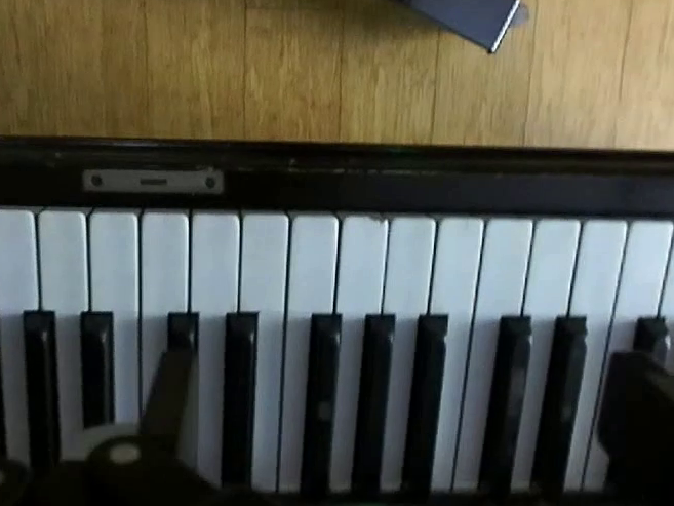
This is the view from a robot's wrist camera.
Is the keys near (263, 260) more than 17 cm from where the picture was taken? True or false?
True
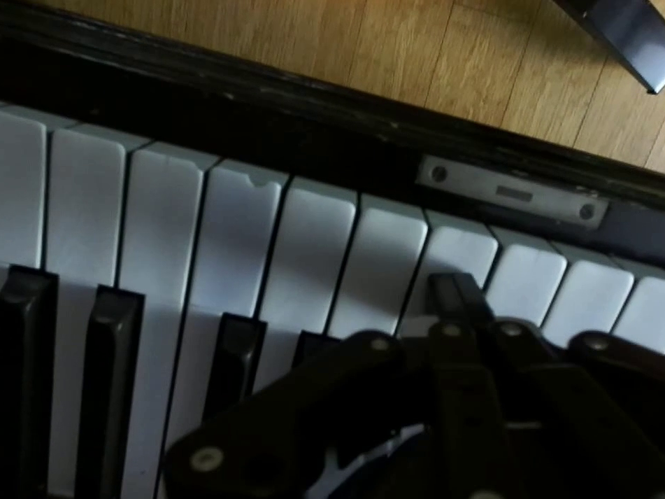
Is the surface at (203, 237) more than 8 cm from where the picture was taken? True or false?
True
